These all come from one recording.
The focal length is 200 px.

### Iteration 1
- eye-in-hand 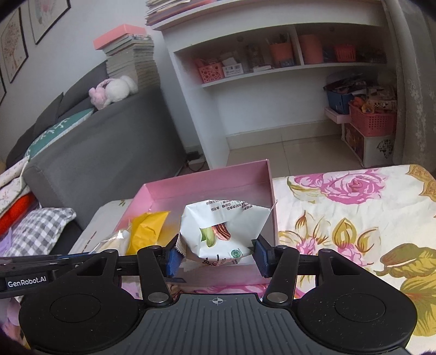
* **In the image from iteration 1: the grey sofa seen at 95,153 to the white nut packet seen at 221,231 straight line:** 60.2 cm

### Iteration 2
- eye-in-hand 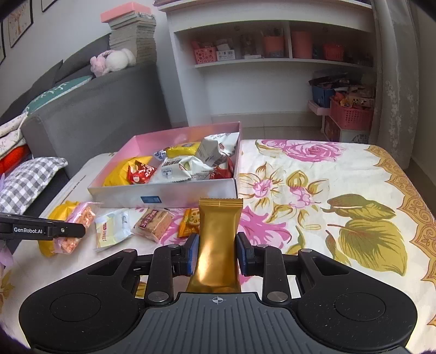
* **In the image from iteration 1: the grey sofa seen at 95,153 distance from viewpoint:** 55.8 cm
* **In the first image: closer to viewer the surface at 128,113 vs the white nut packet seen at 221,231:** The white nut packet seen at 221,231
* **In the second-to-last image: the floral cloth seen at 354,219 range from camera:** 23.0 cm
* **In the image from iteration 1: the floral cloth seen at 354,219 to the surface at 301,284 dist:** 12.1 cm
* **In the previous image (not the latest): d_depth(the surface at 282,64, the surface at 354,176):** 44.9 cm
